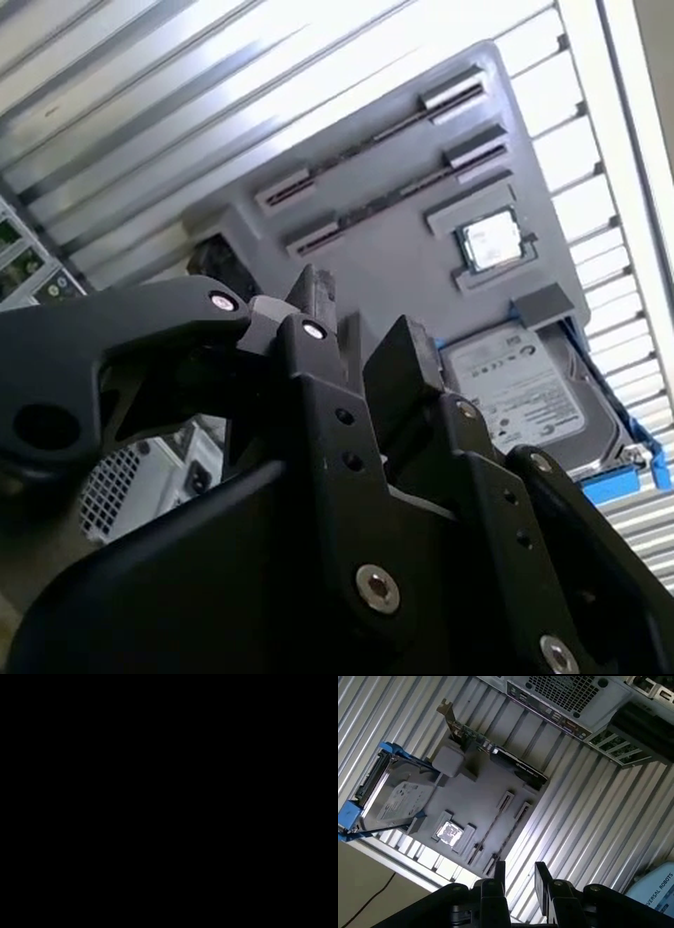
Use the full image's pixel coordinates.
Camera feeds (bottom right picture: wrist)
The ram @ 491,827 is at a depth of 37 centimetres.
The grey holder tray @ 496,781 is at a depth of 37 centimetres.
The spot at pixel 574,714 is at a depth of 30 centimetres.
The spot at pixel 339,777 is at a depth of 37 centimetres.
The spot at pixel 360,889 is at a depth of 120 centimetres.
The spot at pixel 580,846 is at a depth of 38 centimetres.
